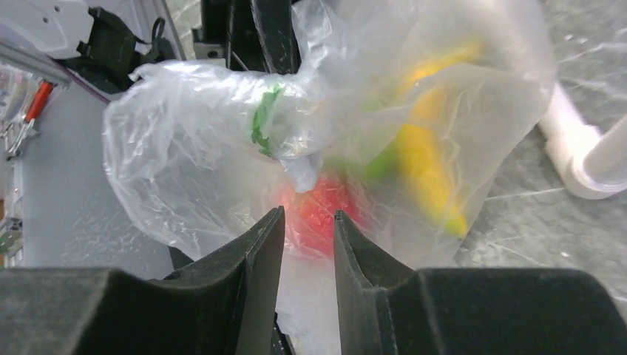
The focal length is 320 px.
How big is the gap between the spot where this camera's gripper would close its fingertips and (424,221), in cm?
12.6

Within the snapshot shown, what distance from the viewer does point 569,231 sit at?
238 mm

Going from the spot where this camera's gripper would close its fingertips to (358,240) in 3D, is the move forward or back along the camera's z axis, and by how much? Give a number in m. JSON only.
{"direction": "back", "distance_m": 0.047}

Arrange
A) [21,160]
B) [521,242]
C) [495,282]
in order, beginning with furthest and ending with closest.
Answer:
[21,160] → [521,242] → [495,282]

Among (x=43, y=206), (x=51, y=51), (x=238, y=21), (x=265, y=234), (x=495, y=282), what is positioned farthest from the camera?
(x=43, y=206)

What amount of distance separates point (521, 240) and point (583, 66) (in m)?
0.150

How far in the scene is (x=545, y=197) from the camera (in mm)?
250

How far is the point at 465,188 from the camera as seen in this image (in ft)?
0.754

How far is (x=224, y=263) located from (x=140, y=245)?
17.78 inches

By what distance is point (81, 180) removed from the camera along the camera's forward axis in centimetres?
58.4

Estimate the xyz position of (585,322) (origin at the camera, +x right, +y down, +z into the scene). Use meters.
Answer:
(0.025, 0.014, 0.030)

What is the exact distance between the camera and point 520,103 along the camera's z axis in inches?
8.13

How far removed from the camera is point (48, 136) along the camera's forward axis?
2.280 feet

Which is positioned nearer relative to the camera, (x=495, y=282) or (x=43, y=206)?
(x=495, y=282)

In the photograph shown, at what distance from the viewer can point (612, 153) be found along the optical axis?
0.535 feet

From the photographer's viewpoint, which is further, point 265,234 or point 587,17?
point 587,17

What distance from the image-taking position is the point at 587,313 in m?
0.031

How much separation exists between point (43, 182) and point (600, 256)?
34.94 inches

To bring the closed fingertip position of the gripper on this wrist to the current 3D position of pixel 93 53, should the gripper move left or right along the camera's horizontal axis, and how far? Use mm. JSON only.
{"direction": "left", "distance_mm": 265}

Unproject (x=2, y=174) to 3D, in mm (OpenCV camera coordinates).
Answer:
(-750, -4, 752)

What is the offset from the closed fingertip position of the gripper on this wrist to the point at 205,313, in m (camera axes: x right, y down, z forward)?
(-0.012, 0.003, -0.099)

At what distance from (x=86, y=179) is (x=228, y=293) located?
2.152ft

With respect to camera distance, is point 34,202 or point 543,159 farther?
point 34,202

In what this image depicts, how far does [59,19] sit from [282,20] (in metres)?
0.348

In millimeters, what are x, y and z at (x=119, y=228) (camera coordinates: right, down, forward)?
(-312, 81, 496)

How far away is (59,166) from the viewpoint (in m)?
0.640

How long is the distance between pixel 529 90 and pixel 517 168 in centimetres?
8.4
